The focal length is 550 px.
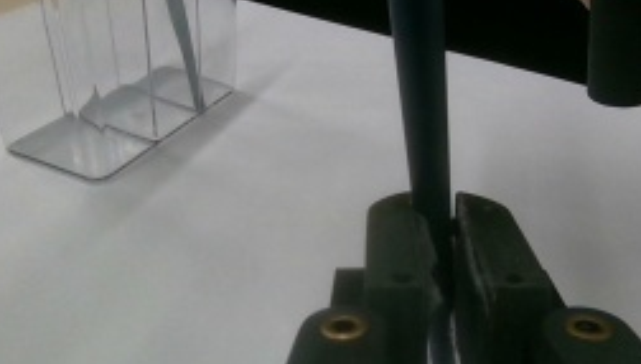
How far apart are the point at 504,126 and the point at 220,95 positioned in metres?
0.187

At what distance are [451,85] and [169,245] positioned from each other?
9.98 inches

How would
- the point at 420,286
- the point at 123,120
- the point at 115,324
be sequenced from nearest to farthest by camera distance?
the point at 420,286
the point at 115,324
the point at 123,120

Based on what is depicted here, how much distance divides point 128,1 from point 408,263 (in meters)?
0.216

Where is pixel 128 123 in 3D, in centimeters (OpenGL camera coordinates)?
(-9.2, 2.8, -28.0)

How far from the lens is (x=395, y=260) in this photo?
0.270 feet

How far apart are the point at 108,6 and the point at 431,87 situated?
8.03 inches

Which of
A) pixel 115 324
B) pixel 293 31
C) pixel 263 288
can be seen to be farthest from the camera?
pixel 293 31

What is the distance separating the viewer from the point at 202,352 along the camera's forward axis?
200 millimetres

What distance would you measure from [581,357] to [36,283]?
0.695 ft

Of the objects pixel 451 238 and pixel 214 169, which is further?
pixel 214 169

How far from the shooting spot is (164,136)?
0.309 m

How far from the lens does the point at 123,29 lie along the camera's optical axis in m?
0.256

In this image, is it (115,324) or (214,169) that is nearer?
(115,324)

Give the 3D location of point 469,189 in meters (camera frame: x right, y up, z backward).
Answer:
(0.083, -0.004, -0.300)

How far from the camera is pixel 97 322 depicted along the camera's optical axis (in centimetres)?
20.9

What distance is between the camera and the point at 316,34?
1.528ft

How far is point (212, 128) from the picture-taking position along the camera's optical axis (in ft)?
1.074

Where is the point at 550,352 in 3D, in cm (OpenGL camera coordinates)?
(2.8, -2.1, -6.4)

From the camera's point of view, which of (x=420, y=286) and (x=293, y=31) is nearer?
(x=420, y=286)

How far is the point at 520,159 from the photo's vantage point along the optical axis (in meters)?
0.334

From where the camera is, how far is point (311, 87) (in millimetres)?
384

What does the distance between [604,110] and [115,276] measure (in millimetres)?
359
